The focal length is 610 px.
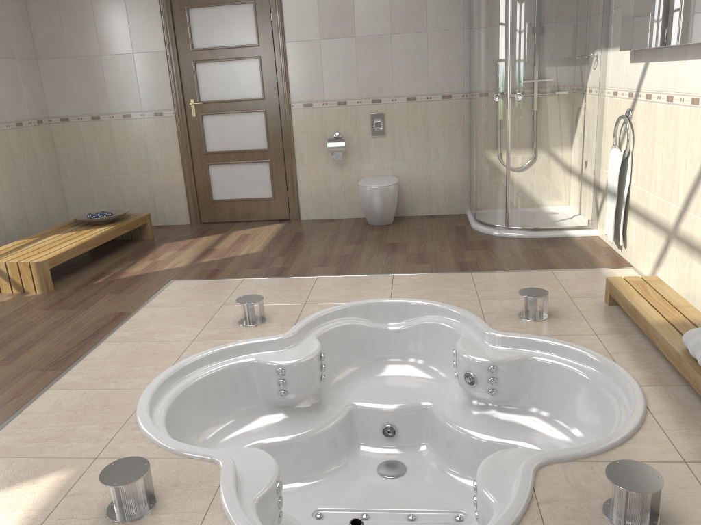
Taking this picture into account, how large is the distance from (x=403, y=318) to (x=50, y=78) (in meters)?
4.16

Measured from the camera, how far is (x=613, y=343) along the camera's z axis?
2.80m

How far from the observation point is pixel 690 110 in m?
2.97

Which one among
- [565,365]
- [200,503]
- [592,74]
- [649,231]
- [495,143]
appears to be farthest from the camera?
[495,143]

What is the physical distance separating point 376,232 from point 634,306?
2.53 metres

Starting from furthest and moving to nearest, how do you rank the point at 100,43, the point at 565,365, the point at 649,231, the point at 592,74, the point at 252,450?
the point at 100,43
the point at 592,74
the point at 649,231
the point at 565,365
the point at 252,450

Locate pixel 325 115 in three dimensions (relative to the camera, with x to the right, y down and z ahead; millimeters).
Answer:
(-221, -1305, 5370)

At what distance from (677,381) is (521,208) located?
7.66ft

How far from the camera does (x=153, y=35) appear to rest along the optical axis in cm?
531

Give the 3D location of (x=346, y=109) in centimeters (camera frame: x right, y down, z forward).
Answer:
(-4, -135, 534)

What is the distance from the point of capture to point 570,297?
339cm

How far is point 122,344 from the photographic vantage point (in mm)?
3141

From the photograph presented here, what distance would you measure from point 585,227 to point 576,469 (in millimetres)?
2973

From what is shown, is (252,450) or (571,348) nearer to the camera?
(252,450)

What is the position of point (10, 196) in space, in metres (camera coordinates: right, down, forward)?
(-2.83, -0.55, 5.06)

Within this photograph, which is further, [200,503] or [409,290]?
[409,290]

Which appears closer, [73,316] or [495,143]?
[73,316]

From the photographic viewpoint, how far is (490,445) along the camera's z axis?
9.26ft

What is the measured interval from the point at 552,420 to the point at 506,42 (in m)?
2.75

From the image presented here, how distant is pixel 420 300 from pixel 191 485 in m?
1.78

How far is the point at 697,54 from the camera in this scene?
2870 millimetres

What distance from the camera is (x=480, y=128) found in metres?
4.70

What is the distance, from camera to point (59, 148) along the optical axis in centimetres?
570
